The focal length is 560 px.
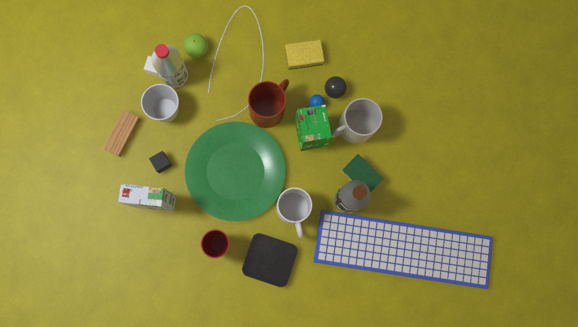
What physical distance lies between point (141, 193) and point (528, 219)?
3.125 ft

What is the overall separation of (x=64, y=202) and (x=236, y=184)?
0.425 metres

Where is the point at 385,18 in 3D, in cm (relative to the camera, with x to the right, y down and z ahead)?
(25.6, -38.6, 148.0)

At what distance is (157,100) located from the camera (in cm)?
140.8

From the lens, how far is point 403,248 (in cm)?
137.6

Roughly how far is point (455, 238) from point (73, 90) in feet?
3.371

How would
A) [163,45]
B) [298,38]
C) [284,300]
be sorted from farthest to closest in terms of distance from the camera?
[298,38]
[284,300]
[163,45]

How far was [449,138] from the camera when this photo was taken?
1438 millimetres

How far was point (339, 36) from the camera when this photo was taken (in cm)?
146.7

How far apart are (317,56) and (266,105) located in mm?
182

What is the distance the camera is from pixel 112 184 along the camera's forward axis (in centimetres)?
138.4

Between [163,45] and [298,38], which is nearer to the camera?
[163,45]

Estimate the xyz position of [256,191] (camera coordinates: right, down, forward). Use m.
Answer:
(-0.081, 0.071, 1.392)

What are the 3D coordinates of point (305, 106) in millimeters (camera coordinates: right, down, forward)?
(41, -146, 1435)

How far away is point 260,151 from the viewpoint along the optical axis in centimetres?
140.6

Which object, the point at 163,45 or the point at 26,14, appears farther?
the point at 26,14

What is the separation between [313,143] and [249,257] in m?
0.321

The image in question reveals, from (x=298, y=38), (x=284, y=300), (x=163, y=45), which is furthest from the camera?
(x=298, y=38)

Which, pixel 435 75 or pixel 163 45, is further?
pixel 435 75

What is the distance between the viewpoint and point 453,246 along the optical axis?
4.524 feet

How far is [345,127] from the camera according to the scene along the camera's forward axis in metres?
1.338

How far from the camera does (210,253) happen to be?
1303mm

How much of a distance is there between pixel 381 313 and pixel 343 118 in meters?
0.486
